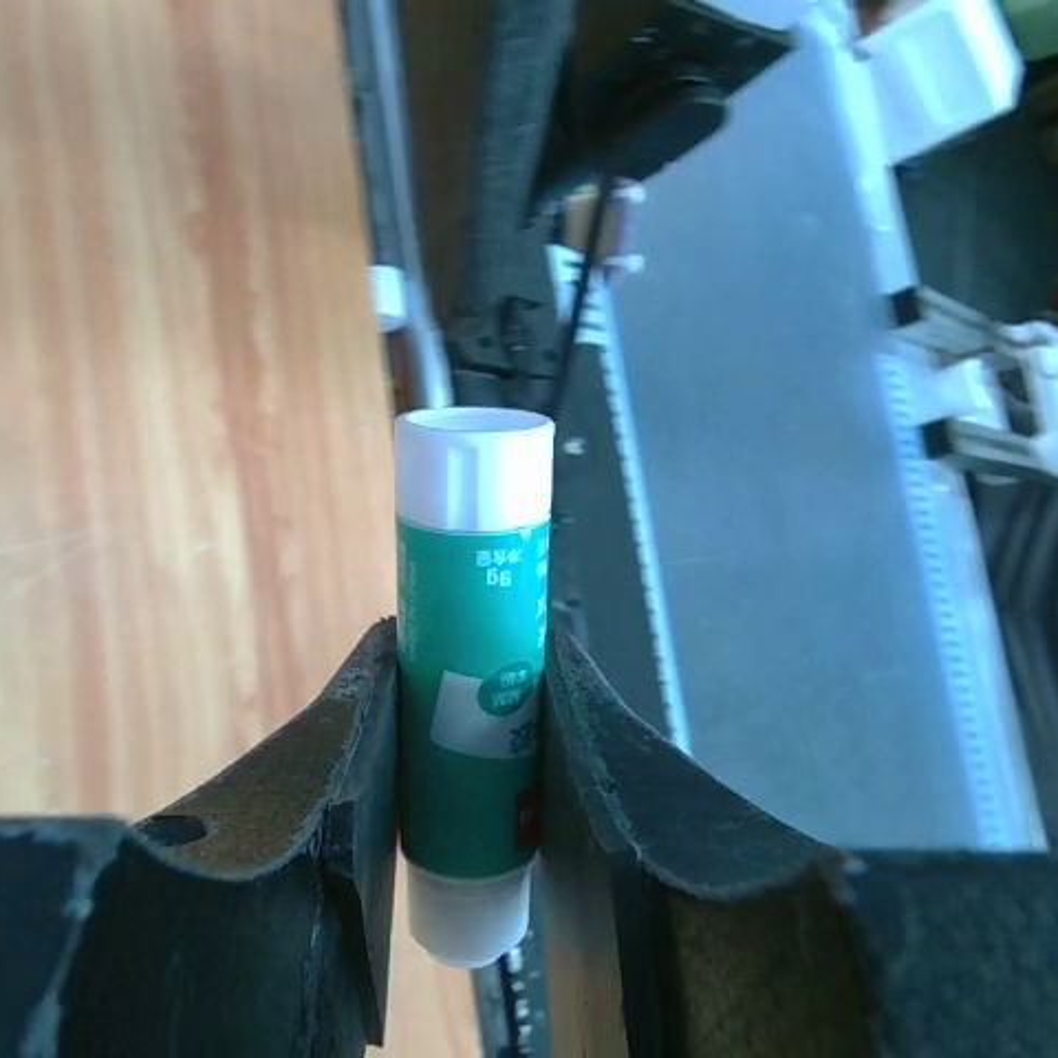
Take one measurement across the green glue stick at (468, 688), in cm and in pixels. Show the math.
True size ≈ 1.8 cm
Opposite edges: (400, 688), (541, 688)
Apparent size = 541 - 400 = 141 px
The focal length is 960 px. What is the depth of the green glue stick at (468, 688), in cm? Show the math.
Distance = focal length * true size / apparent size = 960 * 1.8 / 141 = 12.3 cm
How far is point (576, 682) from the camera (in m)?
0.117
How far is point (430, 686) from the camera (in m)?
0.118
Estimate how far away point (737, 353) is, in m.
0.565
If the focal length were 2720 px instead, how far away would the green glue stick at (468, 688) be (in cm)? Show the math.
Distance = focal length * true size / apparent size = 2720 * 1.8 / 141 = 34.7 cm
